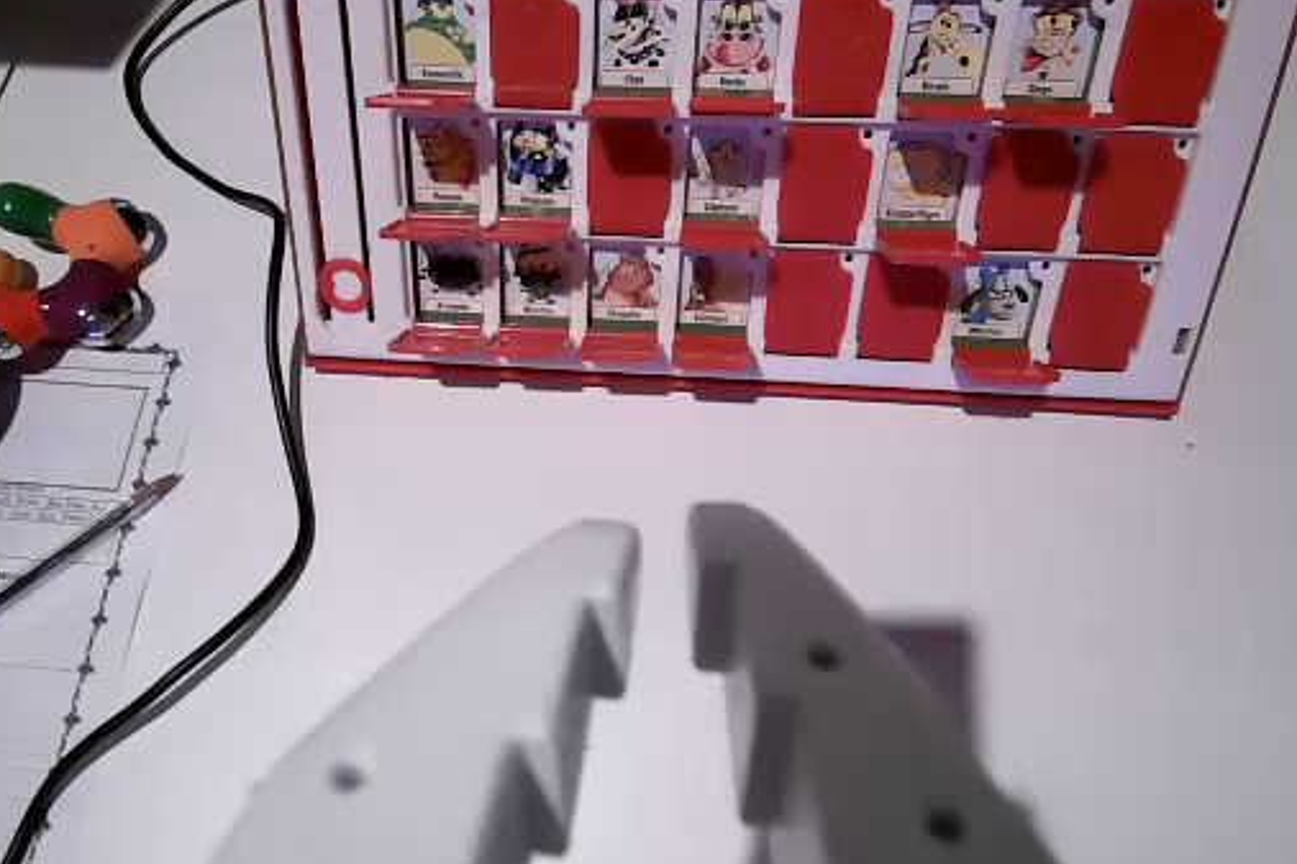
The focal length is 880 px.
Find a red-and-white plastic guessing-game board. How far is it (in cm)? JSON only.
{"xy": [788, 134], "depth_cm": 28.0}
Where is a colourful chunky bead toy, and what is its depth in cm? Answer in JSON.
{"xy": [83, 298], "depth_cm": 33.0}
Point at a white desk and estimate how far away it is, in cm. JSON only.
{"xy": [1198, 621], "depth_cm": 28.2}
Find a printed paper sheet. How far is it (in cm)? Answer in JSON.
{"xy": [44, 519], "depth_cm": 31.9}
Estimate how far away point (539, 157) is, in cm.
29.4
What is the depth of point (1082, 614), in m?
0.285
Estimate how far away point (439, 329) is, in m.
0.319
